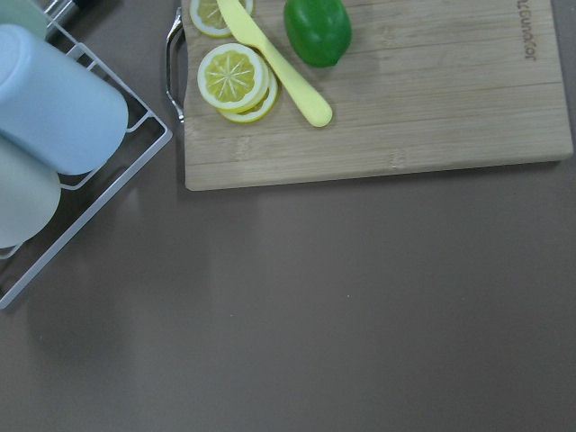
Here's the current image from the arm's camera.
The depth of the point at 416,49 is 37.1 cm.
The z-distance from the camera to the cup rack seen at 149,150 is 38.4 cm.
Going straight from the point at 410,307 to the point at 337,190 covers 11.9 cm.
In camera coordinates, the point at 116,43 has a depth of 41.2 cm.
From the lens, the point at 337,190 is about 37.5 cm away.
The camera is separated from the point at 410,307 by 35.7 cm.
